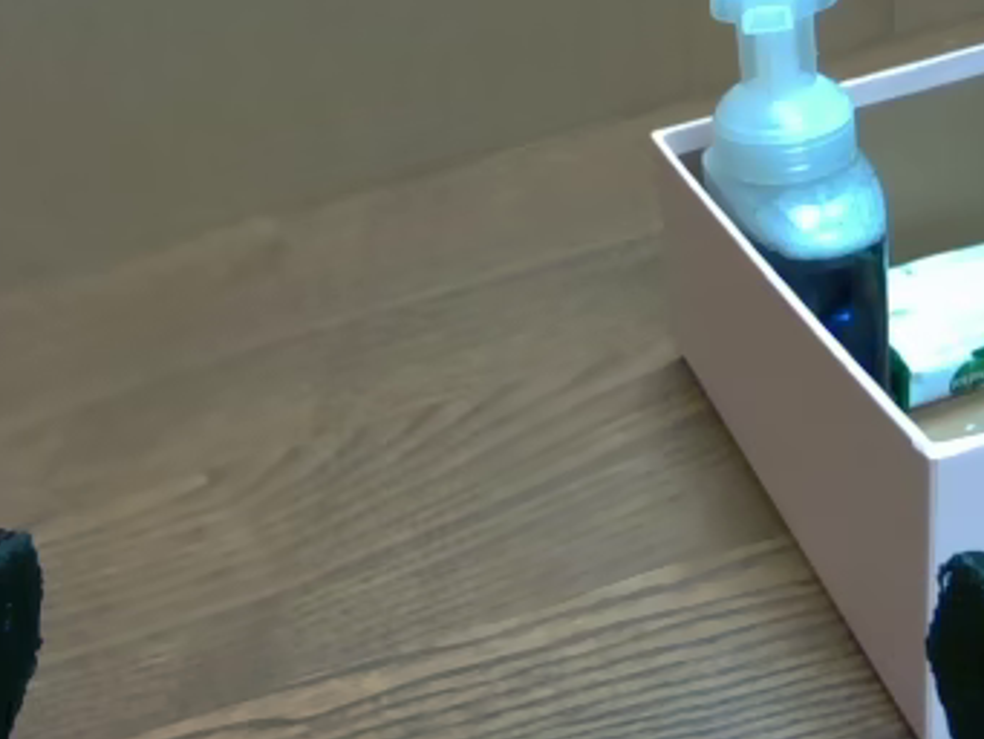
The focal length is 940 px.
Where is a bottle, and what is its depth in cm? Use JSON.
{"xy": [789, 177], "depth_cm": 27.8}
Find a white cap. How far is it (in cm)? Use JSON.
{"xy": [783, 111], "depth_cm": 27.6}
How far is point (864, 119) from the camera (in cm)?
35.1
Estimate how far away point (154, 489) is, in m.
0.396
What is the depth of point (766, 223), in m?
0.281
